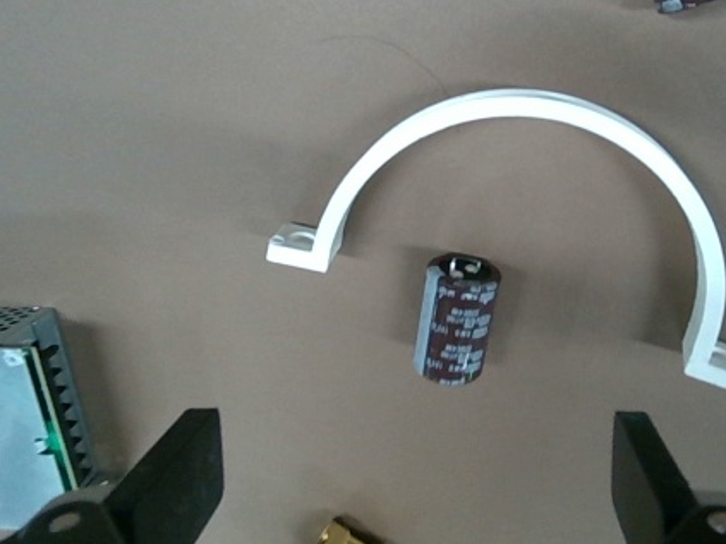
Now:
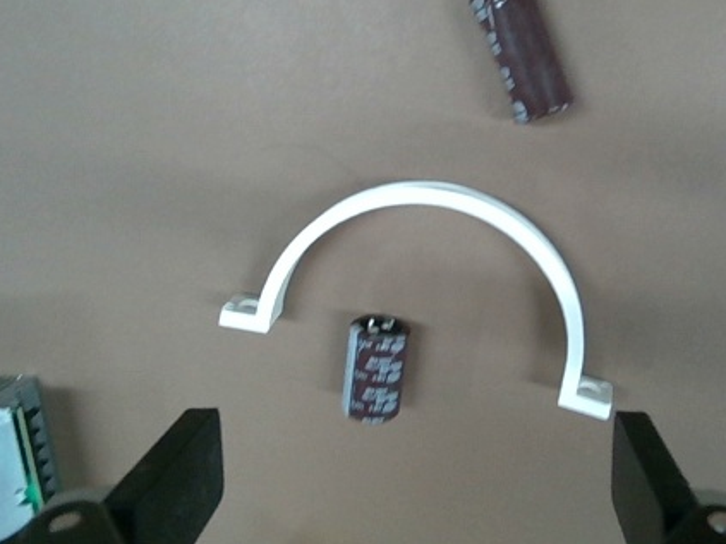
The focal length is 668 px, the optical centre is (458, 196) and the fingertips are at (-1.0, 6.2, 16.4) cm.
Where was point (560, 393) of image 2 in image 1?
[688, 360]
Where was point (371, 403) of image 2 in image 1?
[451, 362]
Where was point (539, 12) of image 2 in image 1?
out of view
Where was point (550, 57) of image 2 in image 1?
out of view
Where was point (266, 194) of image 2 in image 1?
[324, 100]
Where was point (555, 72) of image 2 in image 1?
out of view
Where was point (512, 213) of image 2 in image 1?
[641, 132]
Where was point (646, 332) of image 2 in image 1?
out of view
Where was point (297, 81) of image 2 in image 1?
out of view
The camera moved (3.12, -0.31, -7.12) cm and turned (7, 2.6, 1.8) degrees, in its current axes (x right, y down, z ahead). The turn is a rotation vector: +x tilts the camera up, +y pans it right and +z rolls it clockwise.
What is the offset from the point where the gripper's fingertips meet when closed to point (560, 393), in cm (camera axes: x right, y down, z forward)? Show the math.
Match in image 1: (688, 360)
Lens distortion: small
Corrected for the turn = (688, 360) rotated by (-7, -2.6, -1.8) degrees = (669, 439)
Shift in x = 669 - 560 = 109 px
Pixels from centre = 669 - 458 = 211 px
Depth = (focal length × move right - pixels from centre × move ahead) / shift = (668 × 3.12 - 211 × (-7.12)) / 109 = (2084.16 - (-1502.32)) / 109 = 3586.48 / 109 = 32.9 cm
Right of the camera = (x - centre x) × depth / focal length = (560 - 458) × 32.9 / 668 = 5.0 cm
Down from the camera = (y - centre y) × depth / focal length = (393 - 196) × 32.9 / 668 = 9.7 cm
Offset = (right, down, depth) - fingertips = (5.0, 9.7, 32.9) - (-1.0, 6.2, 16.4) = (6.0, 3.5, 16.5) cm
Between the fingers? no
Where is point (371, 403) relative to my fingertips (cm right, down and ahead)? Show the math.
Match in image 1: (451, 362)
Lens distortion: small
Corrected for the turn = (451, 362) rotated by (-7, -2.6, -1.8) degrees = (426, 453)
Shift in x = 426 - 371 = 55 px
Pixels from centre = 426 - 458 = -32 px
Depth = (focal length × move right - pixels from centre × move ahead) / shift = (668 × 3.12 - (-32) × (-7.12)) / 55 = (2084.16 - 227.84) / 55 = 1856.32 / 55 = 33.8 cm
Right of the camera = (x - centre x) × depth / focal length = (371 - 458) × 33.8 / 668 = -4.4 cm
Down from the camera = (y - centre y) × depth / focal length = (403 - 196) × 33.8 / 668 = 10.5 cm
Offset = (right, down, depth) - fingertips = (-4.4, 10.5, 33.8) - (-1.0, 6.2, 16.4) = (-3.4, 4.3, 17.4) cm
Between the fingers? no
